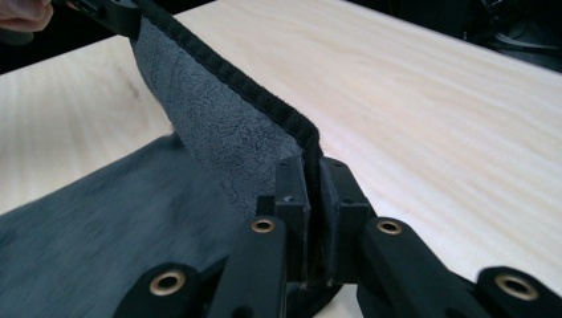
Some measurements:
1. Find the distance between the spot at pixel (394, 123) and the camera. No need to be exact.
approx. 10 in
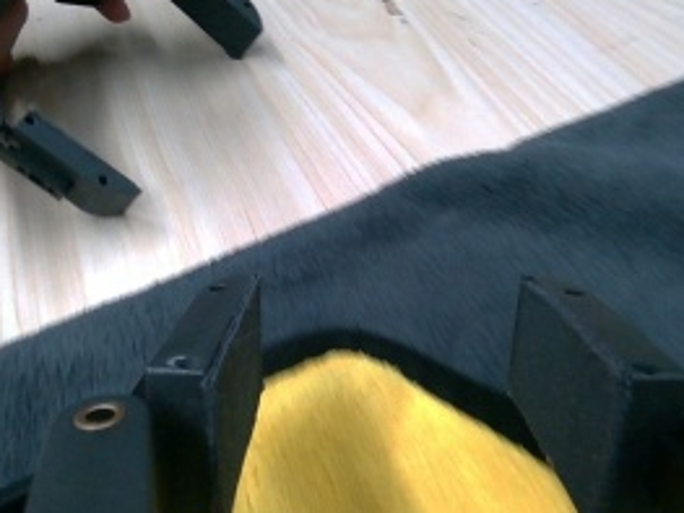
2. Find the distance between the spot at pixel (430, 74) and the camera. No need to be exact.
approx. 9 in
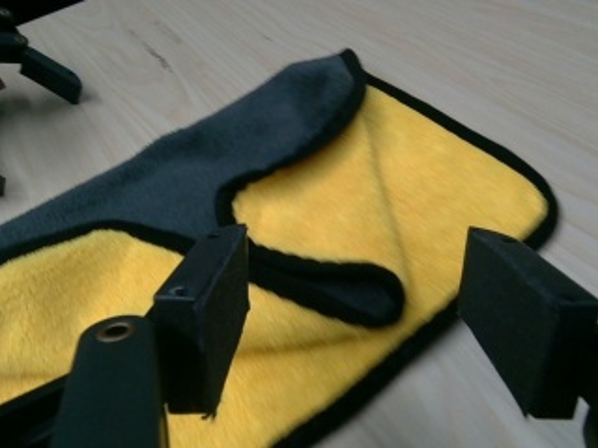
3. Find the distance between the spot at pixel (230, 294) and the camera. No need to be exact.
approx. 3 in
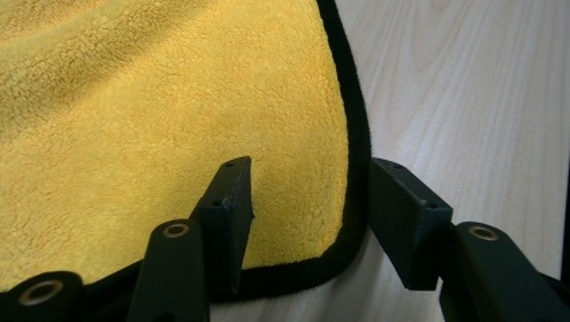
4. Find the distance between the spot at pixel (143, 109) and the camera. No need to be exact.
approx. 4 in
